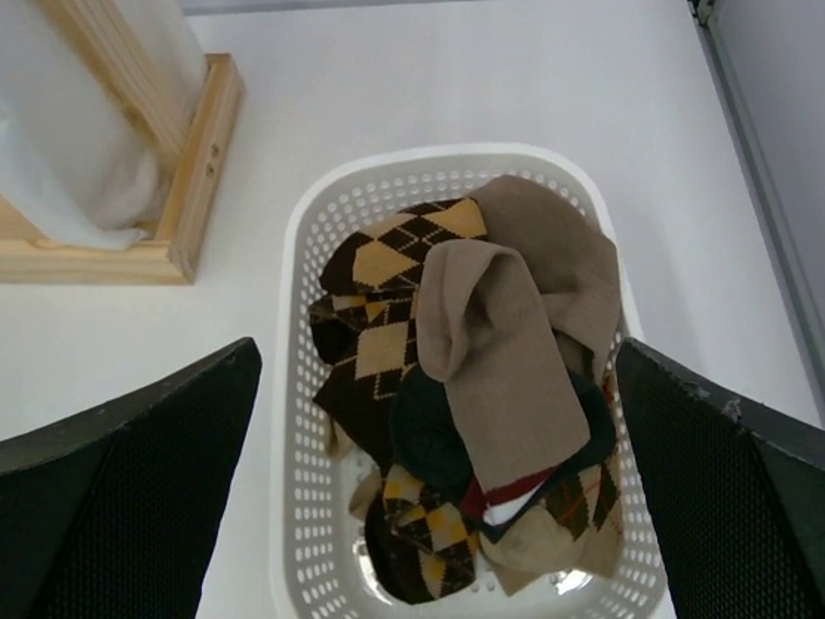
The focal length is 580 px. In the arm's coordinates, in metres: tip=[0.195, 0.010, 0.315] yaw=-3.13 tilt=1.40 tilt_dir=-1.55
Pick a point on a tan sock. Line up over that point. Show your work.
Tan sock: pixel (494, 337)
Going straight down, the gripper lands at: (460, 500)
Offset right in the picture ≈ 0.024 m
Offset up in the picture ≈ 0.090 m
Picture right, in the arm's axes = (cos(yaw), sin(yaw)) = (cos(-3.13), sin(-3.13)) = (-1.000, -0.012)
Picture up, in the arm's axes = (-sin(yaw), cos(yaw)) = (0.012, -1.000)
Move = offset right * picture right + offset up * picture up = 0.024 * (-1.000, -0.012) + 0.090 * (0.012, -1.000) = (-0.023, -0.090) m
New position = tip + move = (0.195, 0.010) + (-0.023, -0.090) = (0.172, -0.080) m
Distance to move = sqrt((-0.023)^2 + (-0.090)^2) = 0.093 m
Already lined up (within 0.02 m)? 0.093 >= 0.02, so no
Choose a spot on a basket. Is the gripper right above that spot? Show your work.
Basket: pixel (304, 395)
Going straight down, the gripper lands at: (460, 500)
Offset right in the picture ≈ -0.107 m
Offset up in the picture ≈ 0.069 m
Picture right, in the arm's axes = (cos(yaw), sin(yaw)) = (cos(-3.13), sin(-3.13)) = (-1.000, -0.012)
Picture up, in the arm's axes = (-sin(yaw), cos(yaw)) = (0.012, -1.000)
Move = offset right * picture right + offset up * picture up = -0.107 * (-1.000, -0.012) + 0.069 * (0.012, -1.000) = (0.108, -0.068) m
New position = tip + move = (0.195, 0.010) + (0.108, -0.068) = (0.303, -0.058) m
Distance to move = sqrt(0.108^2 + (-0.068)^2) = 0.128 m
Lined up (within 0.02 m)? 0.128 >= 0.02, so no
